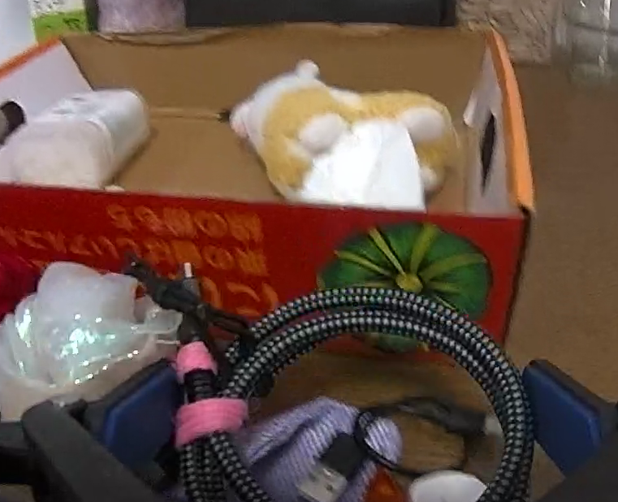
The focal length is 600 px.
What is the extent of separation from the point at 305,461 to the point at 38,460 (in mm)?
109

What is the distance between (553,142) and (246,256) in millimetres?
265

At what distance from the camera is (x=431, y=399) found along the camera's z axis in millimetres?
205

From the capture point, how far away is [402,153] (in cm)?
27.3

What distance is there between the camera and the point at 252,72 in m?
0.41

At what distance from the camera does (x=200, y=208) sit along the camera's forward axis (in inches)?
8.00

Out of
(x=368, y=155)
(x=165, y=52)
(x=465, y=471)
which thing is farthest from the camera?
(x=165, y=52)

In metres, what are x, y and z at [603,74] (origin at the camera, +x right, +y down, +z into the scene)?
(0.257, -0.154, 0.468)

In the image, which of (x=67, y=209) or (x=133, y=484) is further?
(x=67, y=209)

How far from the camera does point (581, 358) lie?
0.22 metres

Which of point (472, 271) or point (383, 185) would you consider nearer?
point (472, 271)

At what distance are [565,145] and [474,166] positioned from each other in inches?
4.08

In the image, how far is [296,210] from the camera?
19.6 centimetres

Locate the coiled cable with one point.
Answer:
(393, 346)

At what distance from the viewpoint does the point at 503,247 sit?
0.19 metres

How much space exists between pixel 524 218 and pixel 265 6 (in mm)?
443

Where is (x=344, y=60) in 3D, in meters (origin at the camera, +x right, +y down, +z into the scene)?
(0.023, -0.127, 0.391)

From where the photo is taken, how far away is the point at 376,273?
8.05 inches
